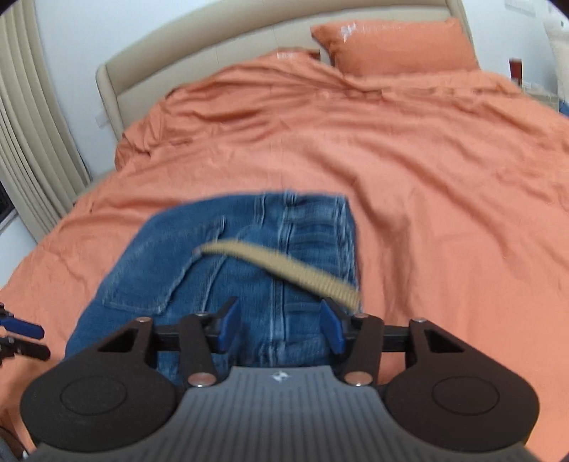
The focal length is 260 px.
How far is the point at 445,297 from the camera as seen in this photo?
16.4 centimetres

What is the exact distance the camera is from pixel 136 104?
3.478ft

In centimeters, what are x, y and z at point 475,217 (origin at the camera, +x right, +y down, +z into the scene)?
(18.8, -2.2, 21.1)

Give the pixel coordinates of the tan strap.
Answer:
(285,270)

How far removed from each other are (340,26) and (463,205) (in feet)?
2.95

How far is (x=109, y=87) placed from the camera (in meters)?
1.01

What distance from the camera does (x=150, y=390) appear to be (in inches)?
1.91

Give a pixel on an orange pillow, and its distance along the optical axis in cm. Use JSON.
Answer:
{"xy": [395, 46], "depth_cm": 66.8}

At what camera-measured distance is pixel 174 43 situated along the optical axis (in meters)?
0.90

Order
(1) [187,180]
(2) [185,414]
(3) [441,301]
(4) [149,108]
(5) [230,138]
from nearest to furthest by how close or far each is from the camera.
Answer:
(2) [185,414]
(3) [441,301]
(1) [187,180]
(5) [230,138]
(4) [149,108]

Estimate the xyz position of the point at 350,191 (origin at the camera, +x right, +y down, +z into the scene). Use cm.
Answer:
(8.1, -5.8, 30.8)

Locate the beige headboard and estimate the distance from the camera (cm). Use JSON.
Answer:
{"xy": [199, 43], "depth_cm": 90.1}

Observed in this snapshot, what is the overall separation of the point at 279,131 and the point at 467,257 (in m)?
0.47

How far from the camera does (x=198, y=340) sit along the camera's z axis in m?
0.07

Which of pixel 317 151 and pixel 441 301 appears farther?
pixel 317 151

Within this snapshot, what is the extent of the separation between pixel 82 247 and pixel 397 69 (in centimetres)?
99.1

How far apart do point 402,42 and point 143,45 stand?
114.3 centimetres

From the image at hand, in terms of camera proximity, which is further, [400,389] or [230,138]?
[230,138]

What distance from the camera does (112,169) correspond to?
139.8cm

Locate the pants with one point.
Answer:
[228,270]

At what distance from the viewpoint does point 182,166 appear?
22.00 inches
